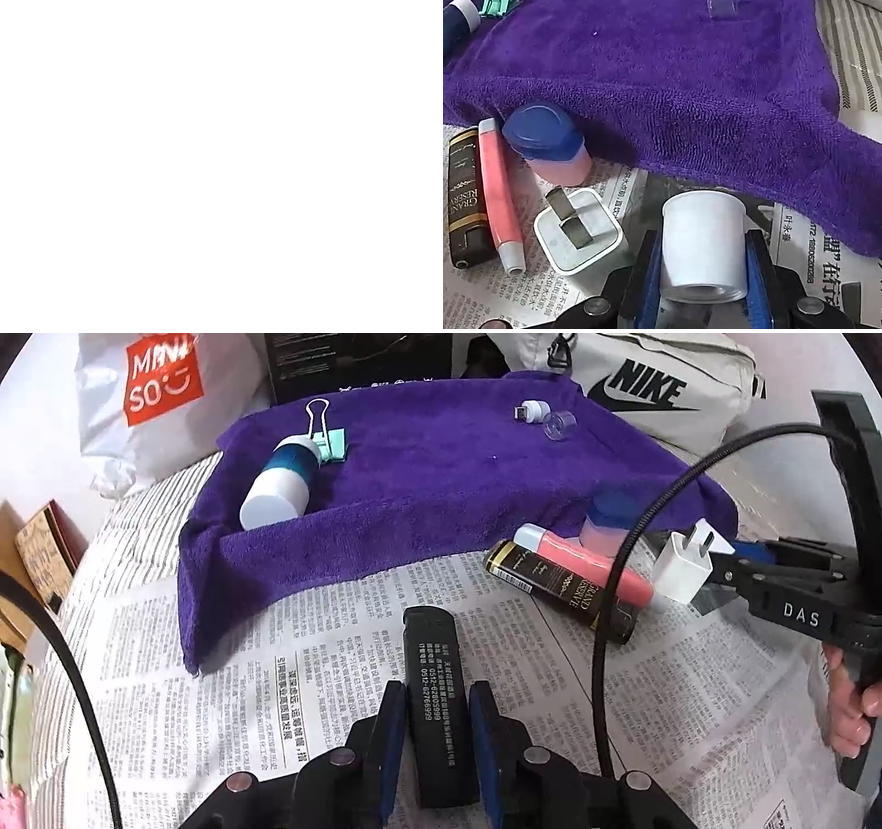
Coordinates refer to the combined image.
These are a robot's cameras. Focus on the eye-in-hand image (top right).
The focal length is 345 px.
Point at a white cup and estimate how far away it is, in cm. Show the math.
Pixel: (703, 247)
Edge pixels: (661, 247), (744, 247)
Span in the image = 744 − 661 = 83 px
Real span ≈ 2.6 cm
Distance = focal length × real span / span in the image = 345 × 2.6 / 83 = 10.8 cm
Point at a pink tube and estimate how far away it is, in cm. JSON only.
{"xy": [497, 192], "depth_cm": 12.7}
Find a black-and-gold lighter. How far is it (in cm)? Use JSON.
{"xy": [467, 204], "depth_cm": 12.9}
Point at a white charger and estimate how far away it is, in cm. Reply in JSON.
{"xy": [579, 234], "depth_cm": 10.1}
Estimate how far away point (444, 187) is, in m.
0.147
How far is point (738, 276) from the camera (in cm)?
10.0
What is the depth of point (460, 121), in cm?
16.5
